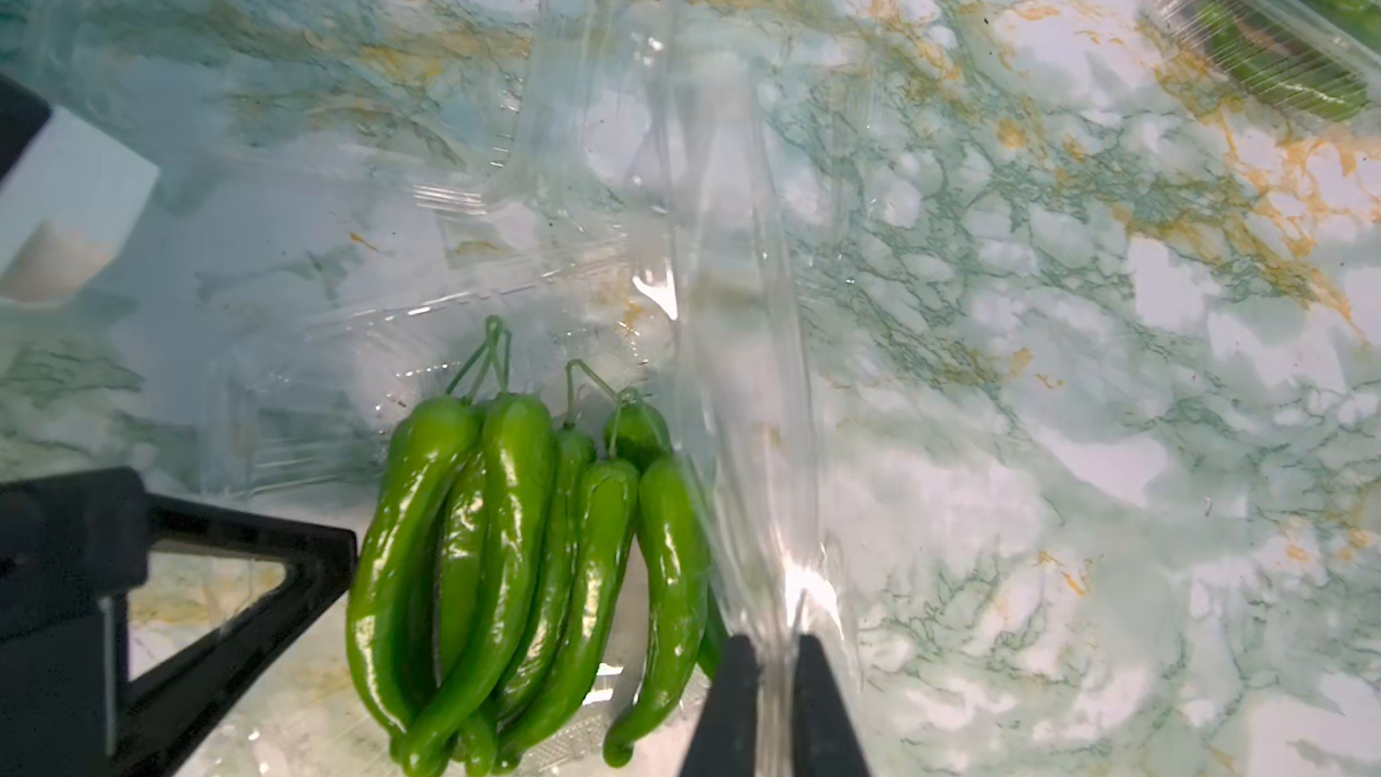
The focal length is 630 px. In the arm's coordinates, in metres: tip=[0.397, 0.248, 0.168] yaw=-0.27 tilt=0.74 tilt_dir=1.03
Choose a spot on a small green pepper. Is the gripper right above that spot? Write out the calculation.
Small green pepper: pixel (609, 482)
Going straight down, the gripper lands at: (751, 673)
Offset right in the picture ~ -0.020 m
Offset up in the picture ~ 0.026 m
Picture right, in the arm's axes = (cos(yaw), sin(yaw)) = (cos(-0.27), sin(-0.27)) = (0.964, -0.267)
Picture up, in the arm's axes = (-sin(yaw), cos(yaw)) = (0.267, 0.964)
Move = offset right * picture right + offset up * picture up = -0.020 * (0.964, -0.267) + 0.026 * (0.267, 0.964) = (-0.012, 0.030) m
Target = tip + move = (0.397, 0.248) + (-0.012, 0.030) = (0.385, 0.278) m
Length of the move = sqrt((-0.012)**2 + 0.030**2) = 0.032 m
Lined up (within 0.02 m)? 0.032 >= 0.02, so no
